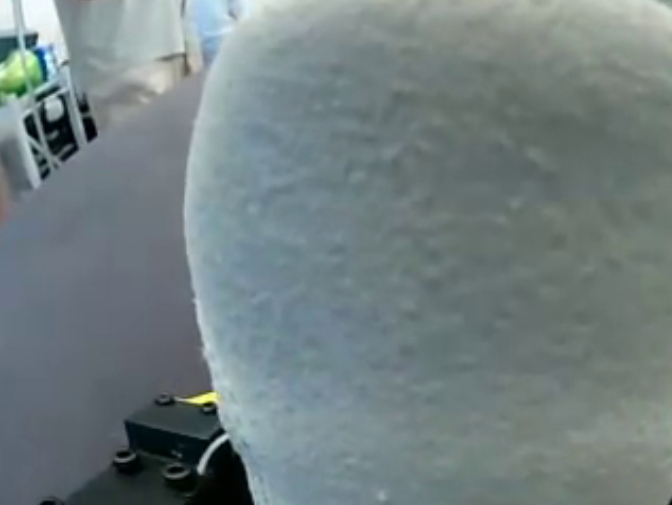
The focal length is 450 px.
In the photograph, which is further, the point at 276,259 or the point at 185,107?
the point at 185,107

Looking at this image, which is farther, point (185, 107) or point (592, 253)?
point (185, 107)

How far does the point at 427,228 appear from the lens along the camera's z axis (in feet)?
0.14

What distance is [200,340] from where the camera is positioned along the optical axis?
0.569ft

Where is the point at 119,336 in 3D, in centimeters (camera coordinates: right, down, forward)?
(-9.9, 3.8, 18.2)

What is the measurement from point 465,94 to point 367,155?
0.037 feet

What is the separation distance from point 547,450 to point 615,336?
0.050 ft

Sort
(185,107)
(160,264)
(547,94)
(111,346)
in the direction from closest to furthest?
(547,94), (111,346), (160,264), (185,107)

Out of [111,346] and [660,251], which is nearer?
[660,251]

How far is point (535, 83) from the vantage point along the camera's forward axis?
3.7cm

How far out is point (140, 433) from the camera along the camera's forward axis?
76mm

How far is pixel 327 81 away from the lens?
0.04 meters

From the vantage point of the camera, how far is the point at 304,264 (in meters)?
0.05

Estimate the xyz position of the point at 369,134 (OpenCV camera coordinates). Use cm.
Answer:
(0.3, -1.1, 4.3)

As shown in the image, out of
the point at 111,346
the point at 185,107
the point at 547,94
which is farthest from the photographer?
the point at 185,107

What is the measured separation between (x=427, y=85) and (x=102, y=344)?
0.623ft

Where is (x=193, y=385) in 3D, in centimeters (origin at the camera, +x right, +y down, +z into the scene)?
(-5.4, 4.8, 15.5)

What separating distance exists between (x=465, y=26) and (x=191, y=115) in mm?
458

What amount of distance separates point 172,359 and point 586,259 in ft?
0.54

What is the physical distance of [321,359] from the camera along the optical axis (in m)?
0.05

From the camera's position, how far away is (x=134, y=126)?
18.09 inches

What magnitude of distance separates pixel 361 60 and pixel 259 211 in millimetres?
19

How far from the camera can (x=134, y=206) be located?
28.6cm
